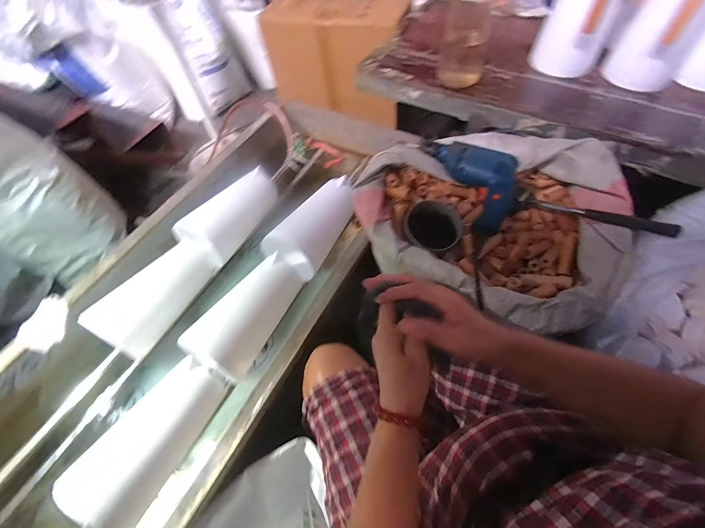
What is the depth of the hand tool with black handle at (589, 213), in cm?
62.0
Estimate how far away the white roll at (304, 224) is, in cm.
73.1
